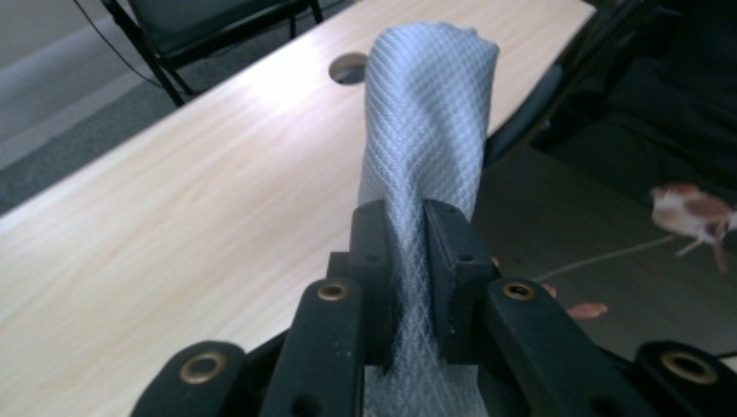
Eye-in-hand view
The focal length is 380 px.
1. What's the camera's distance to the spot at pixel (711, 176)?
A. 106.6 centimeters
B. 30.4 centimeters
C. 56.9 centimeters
B.
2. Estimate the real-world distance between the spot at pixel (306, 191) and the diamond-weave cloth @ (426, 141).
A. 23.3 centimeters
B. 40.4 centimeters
A.
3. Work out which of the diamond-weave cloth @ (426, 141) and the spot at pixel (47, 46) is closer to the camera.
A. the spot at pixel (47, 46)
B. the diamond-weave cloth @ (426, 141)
B.
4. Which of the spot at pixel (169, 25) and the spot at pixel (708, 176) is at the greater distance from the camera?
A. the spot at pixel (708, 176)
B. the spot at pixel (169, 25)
B.
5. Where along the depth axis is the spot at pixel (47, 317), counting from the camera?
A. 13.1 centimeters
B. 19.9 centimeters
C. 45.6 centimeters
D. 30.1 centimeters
D.
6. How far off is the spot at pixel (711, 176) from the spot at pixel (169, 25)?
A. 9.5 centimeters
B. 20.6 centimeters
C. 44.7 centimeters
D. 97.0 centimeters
D.
